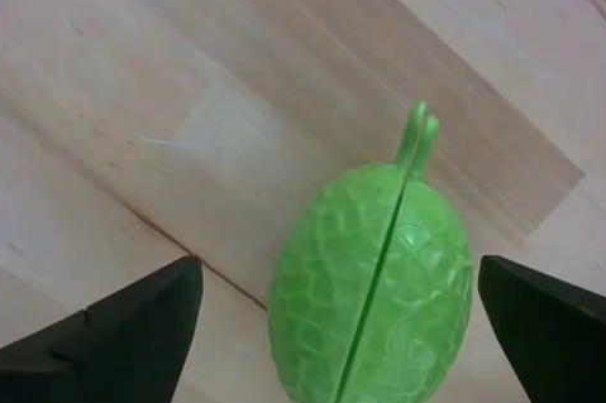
Q1. Compute the lateral displacement of the light green textured toy fruit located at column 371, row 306 from the center of the fingertips.
A1. right: 0.2 cm

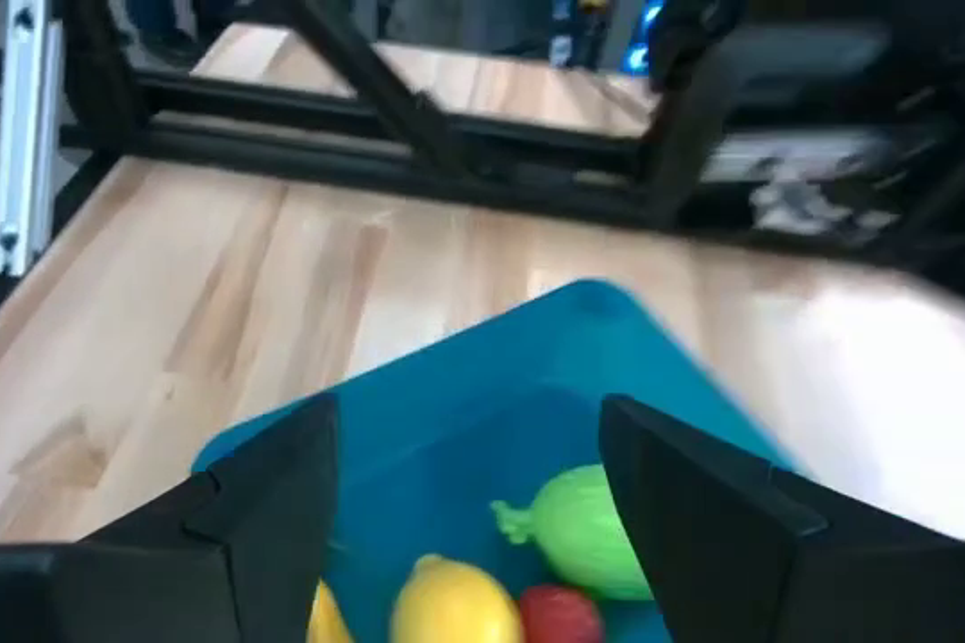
Q2. Compute the lateral displacement of the yellow toy lemon located at column 456, row 608 from the center of the fingertips.
A2. left: 0.2 cm

